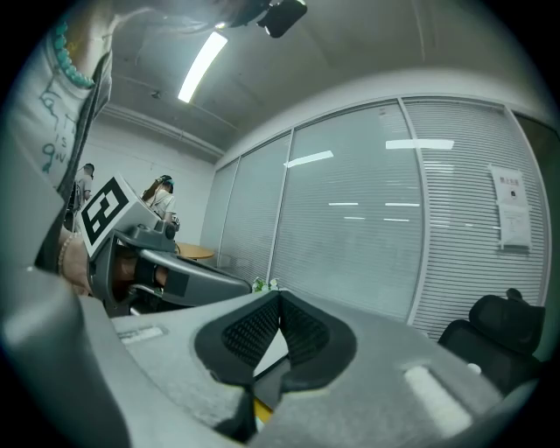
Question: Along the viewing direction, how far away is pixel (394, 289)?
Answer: Around 58cm

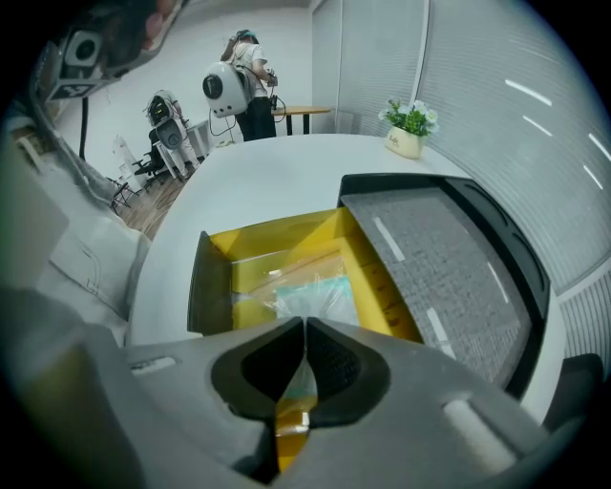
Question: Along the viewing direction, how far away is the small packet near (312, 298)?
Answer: Around 13cm

